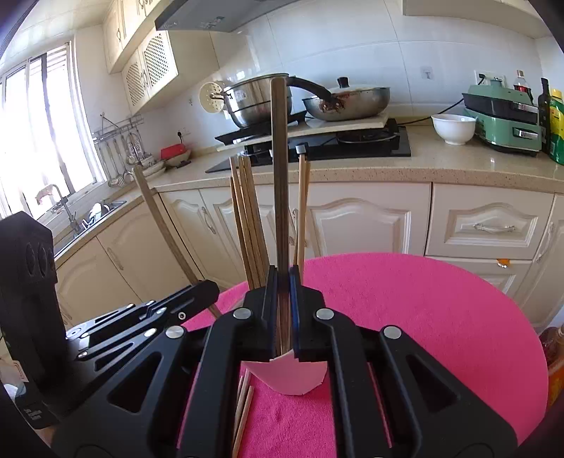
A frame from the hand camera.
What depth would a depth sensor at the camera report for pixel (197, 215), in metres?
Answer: 0.944
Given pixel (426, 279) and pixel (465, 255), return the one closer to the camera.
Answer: pixel (426, 279)
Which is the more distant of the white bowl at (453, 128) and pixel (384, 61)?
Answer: pixel (384, 61)
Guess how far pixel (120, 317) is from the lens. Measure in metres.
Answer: 0.110
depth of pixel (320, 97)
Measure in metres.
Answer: 0.534
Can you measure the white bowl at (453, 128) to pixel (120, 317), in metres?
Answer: 0.734
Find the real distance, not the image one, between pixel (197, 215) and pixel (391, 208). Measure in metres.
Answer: 0.805
